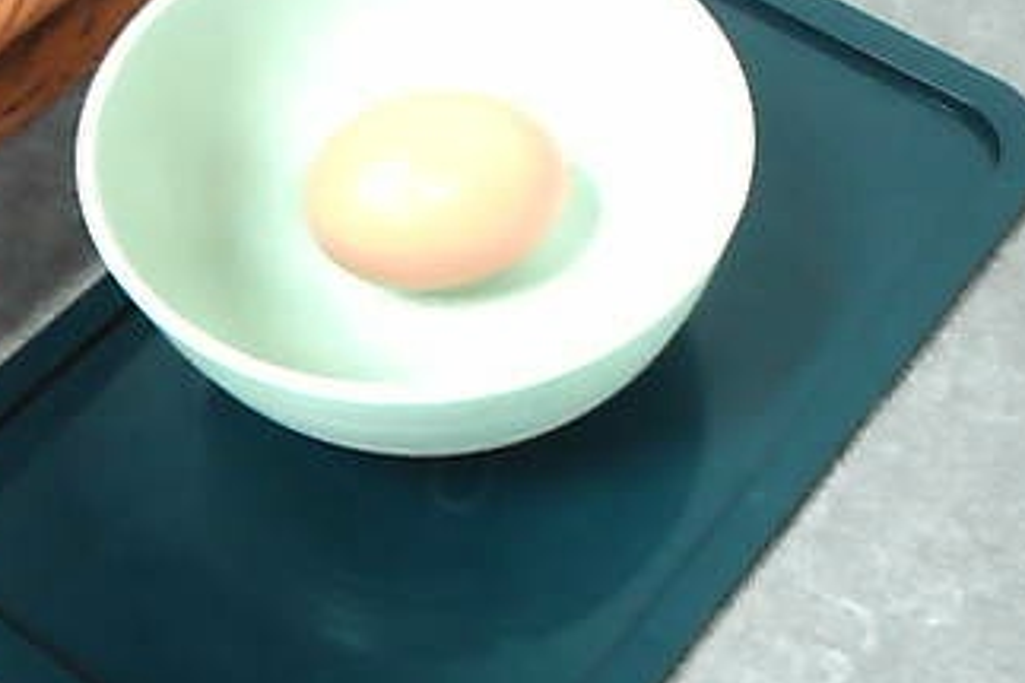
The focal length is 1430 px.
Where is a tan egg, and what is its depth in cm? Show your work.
Position in the image: (439, 192)
Opposite edges: (306, 192), (563, 192)
Span in pixels = 563 − 306 = 257 px
Physical span ≈ 5.7 cm
Depth = focal length × physical span ÷ span in pixels = 1430 × 5.7 ÷ 257 = 31.7 cm
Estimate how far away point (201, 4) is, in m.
0.30
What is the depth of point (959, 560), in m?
0.31
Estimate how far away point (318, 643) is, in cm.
29.8
